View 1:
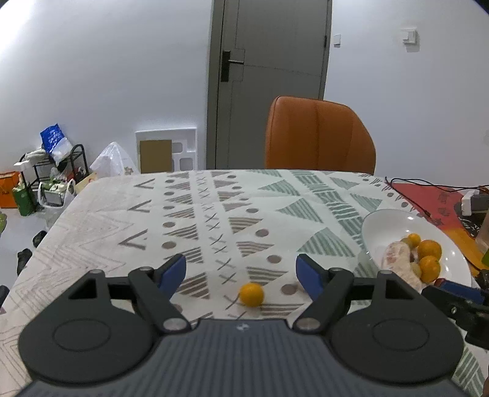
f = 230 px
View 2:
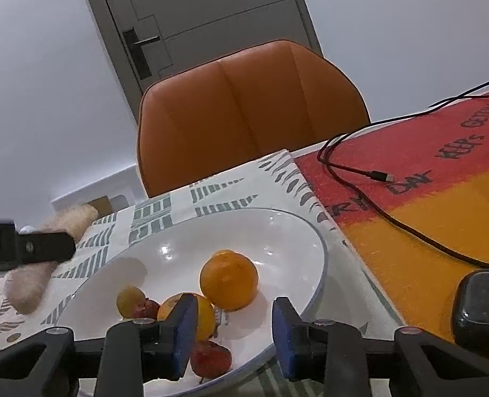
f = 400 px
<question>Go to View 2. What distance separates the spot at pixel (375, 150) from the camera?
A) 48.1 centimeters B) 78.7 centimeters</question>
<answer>A</answer>
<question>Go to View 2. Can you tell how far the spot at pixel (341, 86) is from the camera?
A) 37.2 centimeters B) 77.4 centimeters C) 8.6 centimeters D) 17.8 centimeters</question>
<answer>B</answer>
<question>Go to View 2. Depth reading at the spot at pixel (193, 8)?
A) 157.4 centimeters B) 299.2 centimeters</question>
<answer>A</answer>
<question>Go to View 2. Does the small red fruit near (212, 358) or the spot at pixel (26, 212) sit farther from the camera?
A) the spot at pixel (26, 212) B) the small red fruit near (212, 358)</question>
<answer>A</answer>
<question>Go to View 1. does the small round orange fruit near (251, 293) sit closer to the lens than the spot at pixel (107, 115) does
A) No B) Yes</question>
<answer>B</answer>
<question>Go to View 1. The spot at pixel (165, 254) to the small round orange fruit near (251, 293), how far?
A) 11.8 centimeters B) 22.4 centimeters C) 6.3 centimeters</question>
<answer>A</answer>
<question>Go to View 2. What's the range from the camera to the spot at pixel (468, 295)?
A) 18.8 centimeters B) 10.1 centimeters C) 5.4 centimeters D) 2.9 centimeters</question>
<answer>A</answer>
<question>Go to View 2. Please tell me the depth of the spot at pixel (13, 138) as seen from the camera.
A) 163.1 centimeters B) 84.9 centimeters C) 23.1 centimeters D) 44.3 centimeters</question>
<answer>A</answer>
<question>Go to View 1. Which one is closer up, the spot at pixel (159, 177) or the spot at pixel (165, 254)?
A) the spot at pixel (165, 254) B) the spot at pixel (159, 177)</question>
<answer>A</answer>
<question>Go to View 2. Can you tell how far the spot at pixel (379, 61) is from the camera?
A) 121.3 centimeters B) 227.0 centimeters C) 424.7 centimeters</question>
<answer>A</answer>
